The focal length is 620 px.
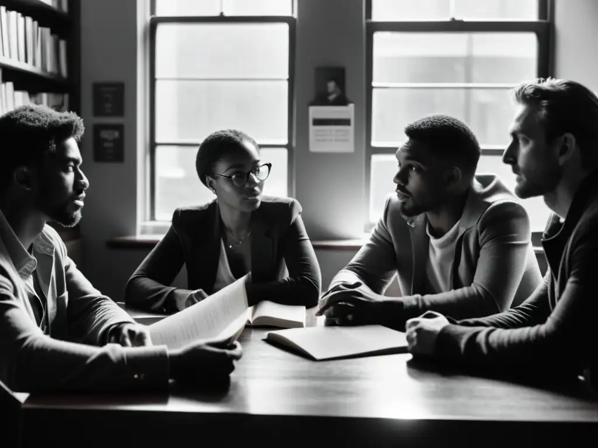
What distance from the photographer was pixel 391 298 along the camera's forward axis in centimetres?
177

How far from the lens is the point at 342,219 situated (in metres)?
3.66

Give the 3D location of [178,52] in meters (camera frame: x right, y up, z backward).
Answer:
(-0.75, 1.07, -3.88)

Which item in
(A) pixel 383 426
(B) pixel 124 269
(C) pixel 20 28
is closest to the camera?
(A) pixel 383 426

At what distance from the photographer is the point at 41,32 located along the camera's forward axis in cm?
335

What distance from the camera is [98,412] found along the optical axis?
1036 millimetres

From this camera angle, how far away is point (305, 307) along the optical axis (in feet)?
6.59

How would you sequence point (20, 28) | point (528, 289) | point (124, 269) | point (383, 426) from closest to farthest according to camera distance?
point (383, 426) < point (528, 289) < point (20, 28) < point (124, 269)

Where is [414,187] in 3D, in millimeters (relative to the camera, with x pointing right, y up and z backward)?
(377, 119, -2029)

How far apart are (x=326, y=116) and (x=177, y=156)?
990 millimetres

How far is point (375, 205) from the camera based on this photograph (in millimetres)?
3826

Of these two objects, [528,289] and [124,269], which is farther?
[124,269]

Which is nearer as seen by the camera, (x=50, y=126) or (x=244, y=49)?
(x=50, y=126)

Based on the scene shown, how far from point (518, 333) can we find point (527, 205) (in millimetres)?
2750

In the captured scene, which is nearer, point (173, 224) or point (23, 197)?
point (23, 197)

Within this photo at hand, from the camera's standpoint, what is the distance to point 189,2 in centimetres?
384

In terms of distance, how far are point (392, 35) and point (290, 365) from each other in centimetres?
289

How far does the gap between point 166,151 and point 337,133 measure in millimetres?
1095

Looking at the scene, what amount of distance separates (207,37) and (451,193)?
2.35m

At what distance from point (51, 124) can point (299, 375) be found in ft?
2.71

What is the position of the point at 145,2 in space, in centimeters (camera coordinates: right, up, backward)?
(-94, 136, -380)

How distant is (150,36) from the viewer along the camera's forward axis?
151 inches

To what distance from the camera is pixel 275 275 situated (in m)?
2.36
